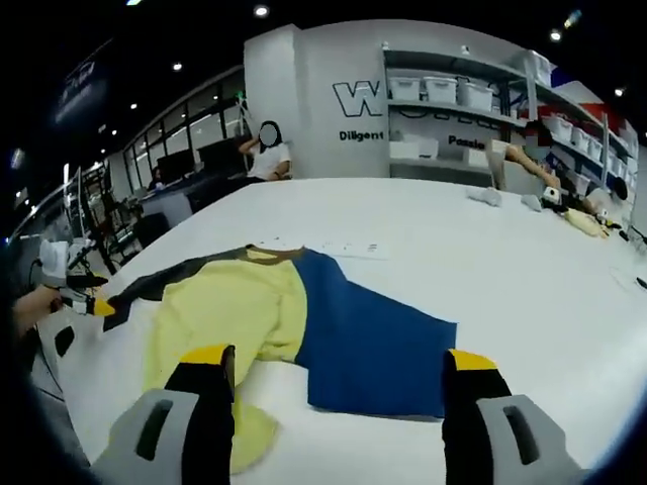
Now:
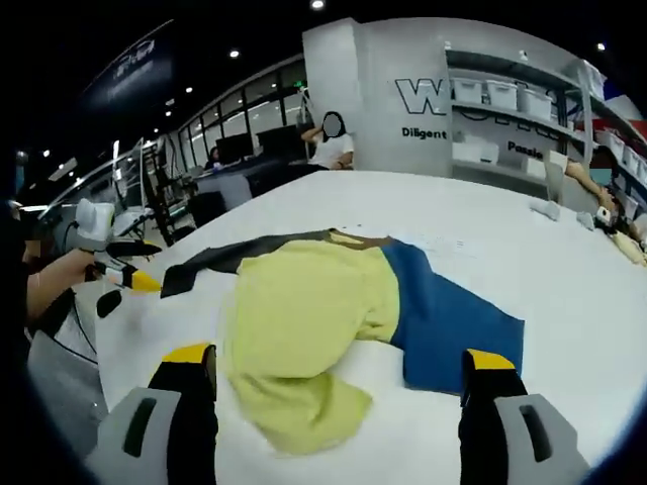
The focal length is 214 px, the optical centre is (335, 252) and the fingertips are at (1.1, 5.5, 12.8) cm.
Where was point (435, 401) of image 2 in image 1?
[343, 421]
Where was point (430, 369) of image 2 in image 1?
[336, 388]
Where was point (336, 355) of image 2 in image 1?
[238, 378]
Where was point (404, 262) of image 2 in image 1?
[315, 273]
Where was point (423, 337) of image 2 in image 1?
[330, 354]
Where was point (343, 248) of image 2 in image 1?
[256, 265]
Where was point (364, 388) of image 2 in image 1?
[268, 411]
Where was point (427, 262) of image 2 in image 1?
[339, 270]
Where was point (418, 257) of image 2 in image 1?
[329, 266]
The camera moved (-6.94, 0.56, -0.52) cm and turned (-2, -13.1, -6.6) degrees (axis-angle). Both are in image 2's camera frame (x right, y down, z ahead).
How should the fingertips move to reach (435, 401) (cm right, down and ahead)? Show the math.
Match in image 1: (343, 421)
Lens distortion: too large to triangulate
Depth ≈ 15.0 cm
Right of the camera ≈ 9.5 cm
Down from the camera ≈ 14.1 cm
From the fingertips = (right, down, depth) − fingertips = (9.5, 14.1, 15.0) − (1.1, 5.5, 12.8) = (8.4, 8.6, 2.2) cm
Between the fingers? no
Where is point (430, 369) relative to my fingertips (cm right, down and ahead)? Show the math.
Match in image 1: (336, 388)
Lens distortion: too large to triangulate
Depth ≈ 17.6 cm
Right of the camera ≈ 9.5 cm
Down from the camera ≈ 11.7 cm
From the fingertips = (right, down, depth) − fingertips = (9.5, 11.7, 17.6) − (1.1, 5.5, 12.8) = (8.4, 6.2, 4.8) cm
Between the fingers? no
